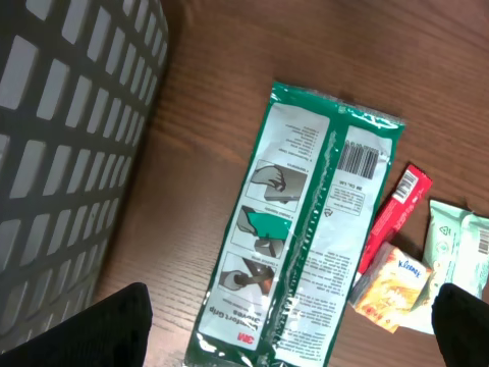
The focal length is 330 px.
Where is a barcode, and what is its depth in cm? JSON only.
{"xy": [360, 157], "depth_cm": 32.8}
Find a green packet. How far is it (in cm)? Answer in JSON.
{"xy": [323, 154], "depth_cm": 32.6}
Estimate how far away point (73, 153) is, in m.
0.176
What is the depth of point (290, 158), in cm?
32.4
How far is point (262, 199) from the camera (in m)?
0.322
